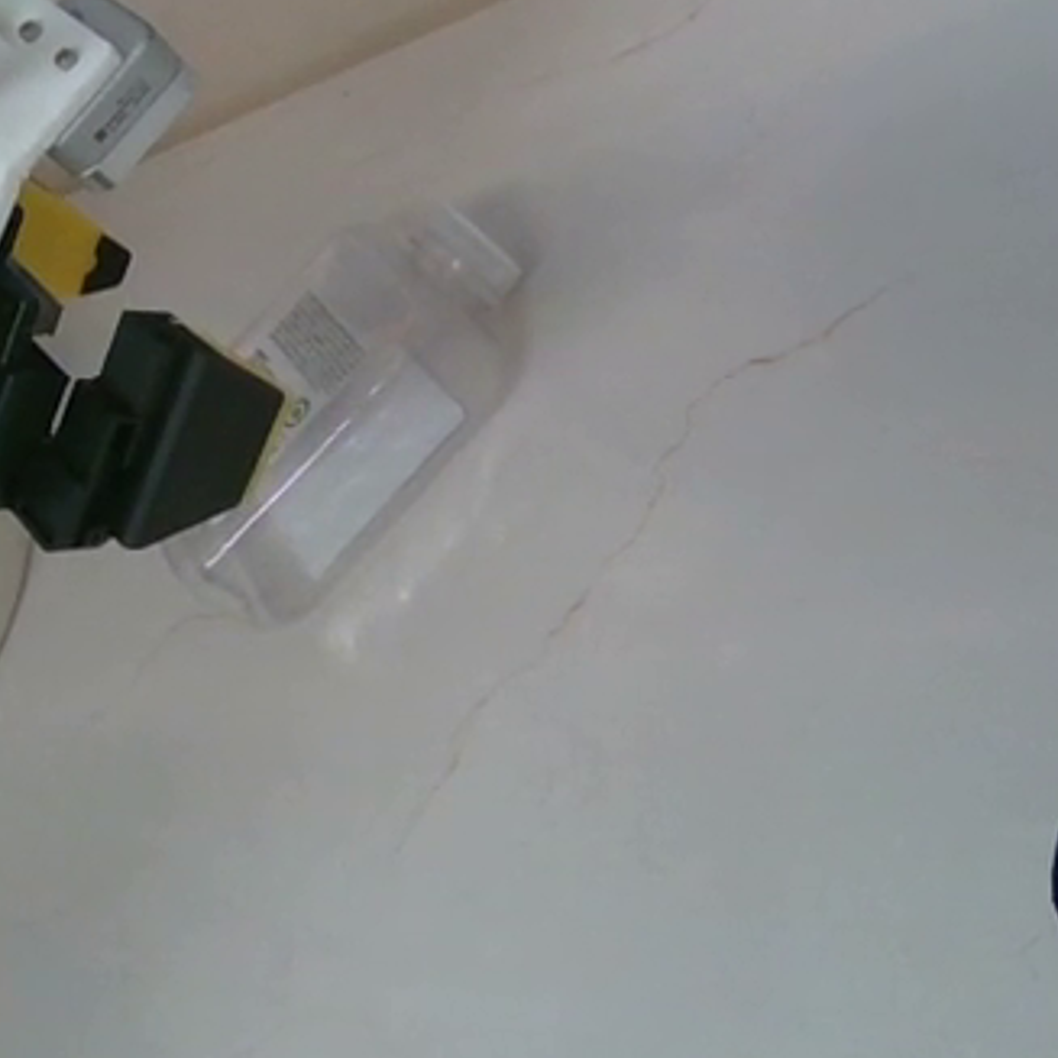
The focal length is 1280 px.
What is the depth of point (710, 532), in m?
0.386
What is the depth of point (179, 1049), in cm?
40.8
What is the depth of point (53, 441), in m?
0.332
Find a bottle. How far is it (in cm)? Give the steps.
Location: (386, 357)
Edges: (184, 579), (490, 236)
Apparent size = sqrt((490 - 184)**2 + (579 - 236)**2) = 460 px
Physical size ~ 18.5 cm
Depth = focal length * physical size / apparent size = 1280 * 18.5 / 460 = 51.5 cm
